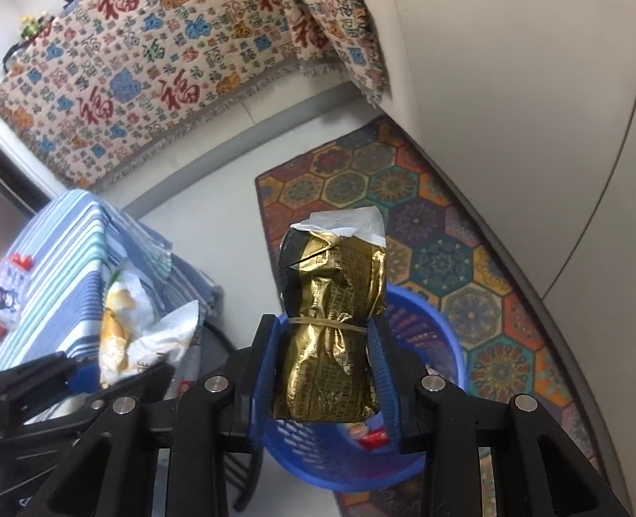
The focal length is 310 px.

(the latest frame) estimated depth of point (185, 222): 96.7 cm
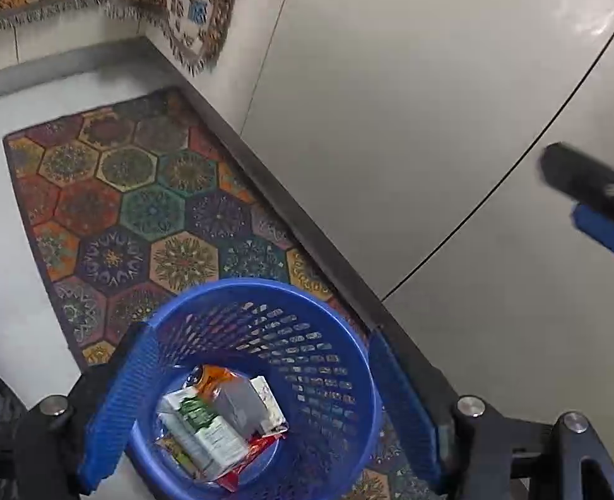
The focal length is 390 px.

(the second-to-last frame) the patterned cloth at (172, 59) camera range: 66.2 cm
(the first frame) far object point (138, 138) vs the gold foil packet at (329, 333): Point (138, 138)
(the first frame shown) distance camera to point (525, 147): 29.6 cm
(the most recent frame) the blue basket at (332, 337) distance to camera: 42.4 cm
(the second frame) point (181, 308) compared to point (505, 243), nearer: Point (181, 308)
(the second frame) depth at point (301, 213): 72.0 cm
